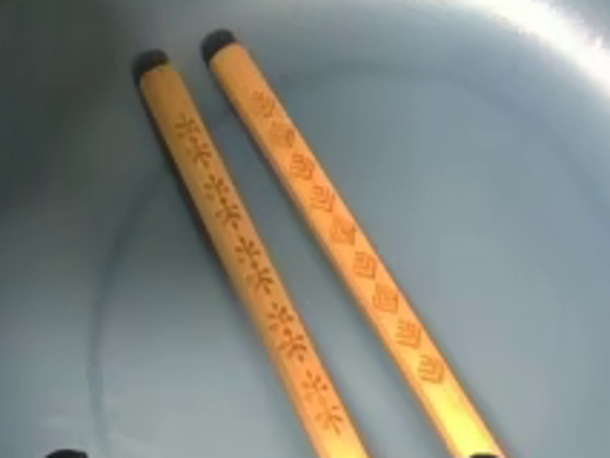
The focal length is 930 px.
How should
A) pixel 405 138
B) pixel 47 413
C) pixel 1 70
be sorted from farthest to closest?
pixel 405 138
pixel 47 413
pixel 1 70

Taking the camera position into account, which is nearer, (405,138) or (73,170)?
(73,170)

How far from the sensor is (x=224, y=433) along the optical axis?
17.8 centimetres

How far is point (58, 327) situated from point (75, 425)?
0.018 metres

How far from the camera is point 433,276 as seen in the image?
0.623ft

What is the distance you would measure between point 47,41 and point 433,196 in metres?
0.083

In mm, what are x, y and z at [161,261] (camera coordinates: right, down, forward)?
(-27, 6, 176)

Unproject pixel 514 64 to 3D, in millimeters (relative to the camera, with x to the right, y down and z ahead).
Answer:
(43, -34, 194)

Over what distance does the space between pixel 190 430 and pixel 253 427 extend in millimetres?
12

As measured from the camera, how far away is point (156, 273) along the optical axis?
17.5cm

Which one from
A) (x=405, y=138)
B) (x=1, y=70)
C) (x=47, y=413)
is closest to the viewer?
(x=1, y=70)

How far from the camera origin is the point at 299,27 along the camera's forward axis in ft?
0.595

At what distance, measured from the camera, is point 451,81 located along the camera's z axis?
0.192 metres

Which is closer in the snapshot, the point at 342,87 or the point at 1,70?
the point at 1,70

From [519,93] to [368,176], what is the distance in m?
0.038

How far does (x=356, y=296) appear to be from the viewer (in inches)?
6.56

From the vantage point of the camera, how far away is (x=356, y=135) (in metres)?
0.187

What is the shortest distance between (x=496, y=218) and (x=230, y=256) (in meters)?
0.062

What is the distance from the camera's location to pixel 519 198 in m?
0.195

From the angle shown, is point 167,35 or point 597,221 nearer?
point 167,35

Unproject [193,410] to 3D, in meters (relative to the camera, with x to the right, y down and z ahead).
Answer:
(-0.021, 0.034, 0.177)

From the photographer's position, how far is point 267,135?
0.170 meters

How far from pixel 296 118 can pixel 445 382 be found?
58mm
